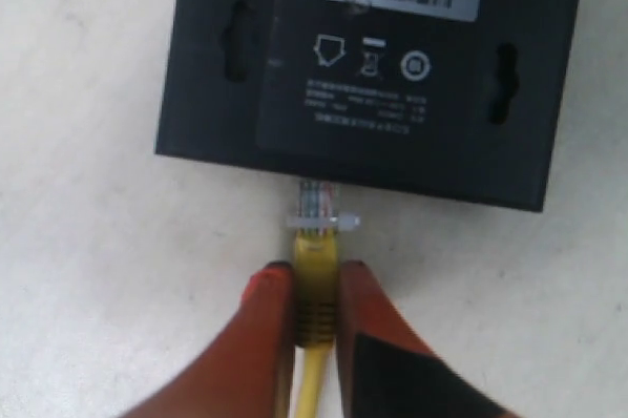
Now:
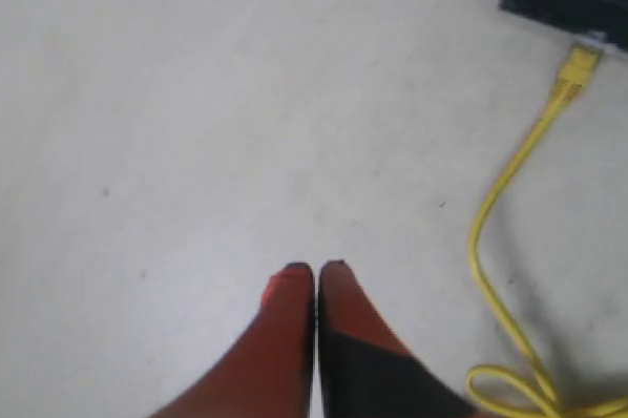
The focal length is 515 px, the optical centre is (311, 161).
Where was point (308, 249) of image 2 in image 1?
out of view
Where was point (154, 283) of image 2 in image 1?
out of view
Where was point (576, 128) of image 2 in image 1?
[474, 313]
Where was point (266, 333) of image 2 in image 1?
on the gripper
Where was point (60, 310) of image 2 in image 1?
out of view
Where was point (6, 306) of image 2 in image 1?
out of view
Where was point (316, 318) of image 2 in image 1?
on the gripper
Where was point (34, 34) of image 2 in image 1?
out of view
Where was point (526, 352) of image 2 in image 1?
out of view
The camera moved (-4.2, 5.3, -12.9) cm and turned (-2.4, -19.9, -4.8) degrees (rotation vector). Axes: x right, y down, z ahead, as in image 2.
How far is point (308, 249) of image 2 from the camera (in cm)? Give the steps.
Same point in image 1: out of view, so can't triangulate
Depth by eye ≈ 28.4 cm
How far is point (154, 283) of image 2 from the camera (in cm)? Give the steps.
Same point in image 1: out of view, so can't triangulate
Depth by eye ≈ 31.4 cm
